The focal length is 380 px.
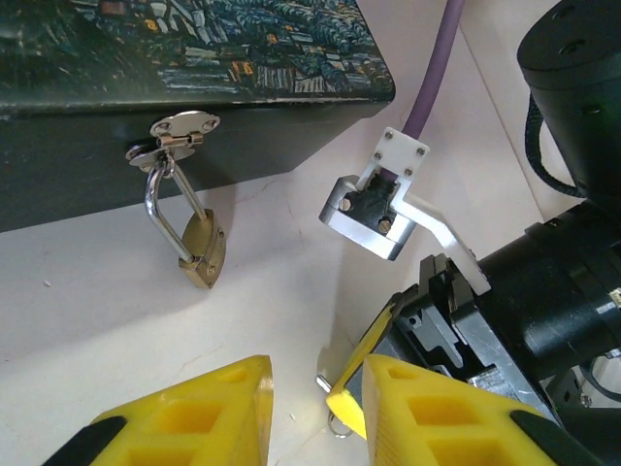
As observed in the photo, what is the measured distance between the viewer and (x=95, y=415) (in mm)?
142

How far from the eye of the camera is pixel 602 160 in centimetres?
11.9

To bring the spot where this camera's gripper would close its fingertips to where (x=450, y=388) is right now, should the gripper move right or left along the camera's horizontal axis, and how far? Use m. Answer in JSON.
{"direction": "right", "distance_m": 0.025}

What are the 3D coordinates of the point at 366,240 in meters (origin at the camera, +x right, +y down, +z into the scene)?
(0.024, 0.004, 0.167)

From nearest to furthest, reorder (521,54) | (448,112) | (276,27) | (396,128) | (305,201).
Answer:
(521,54) < (276,27) < (305,201) < (396,128) < (448,112)

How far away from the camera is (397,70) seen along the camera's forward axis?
39.4cm

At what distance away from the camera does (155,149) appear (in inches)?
4.87

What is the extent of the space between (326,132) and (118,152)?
0.342 ft

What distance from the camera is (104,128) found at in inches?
3.97

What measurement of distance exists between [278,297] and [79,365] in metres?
0.099

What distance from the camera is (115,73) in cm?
9.9

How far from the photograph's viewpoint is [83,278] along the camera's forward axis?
154 millimetres

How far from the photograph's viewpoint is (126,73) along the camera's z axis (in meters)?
0.101

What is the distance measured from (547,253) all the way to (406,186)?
0.207ft

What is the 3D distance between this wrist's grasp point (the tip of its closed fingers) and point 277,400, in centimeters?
11.0

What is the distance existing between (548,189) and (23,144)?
663 mm

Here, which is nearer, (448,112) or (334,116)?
(334,116)

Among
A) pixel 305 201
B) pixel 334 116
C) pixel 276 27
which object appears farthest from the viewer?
pixel 305 201

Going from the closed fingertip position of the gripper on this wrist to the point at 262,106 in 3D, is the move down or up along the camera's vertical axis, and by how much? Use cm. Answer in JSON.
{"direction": "up", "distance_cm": 7.8}

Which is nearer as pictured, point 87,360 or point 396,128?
point 87,360

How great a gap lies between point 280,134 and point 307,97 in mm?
25

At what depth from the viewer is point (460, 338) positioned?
155 mm

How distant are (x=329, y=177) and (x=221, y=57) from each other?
0.506 feet

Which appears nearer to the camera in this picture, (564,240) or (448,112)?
(564,240)

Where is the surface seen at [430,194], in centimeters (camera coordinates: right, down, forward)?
(11.1, -3.4, 35.5)

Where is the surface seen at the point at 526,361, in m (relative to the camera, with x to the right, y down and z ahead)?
(0.085, 0.052, 0.150)

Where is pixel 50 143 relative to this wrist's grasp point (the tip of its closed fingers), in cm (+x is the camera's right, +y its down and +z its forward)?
(-6.8, -5.7, 0.3)
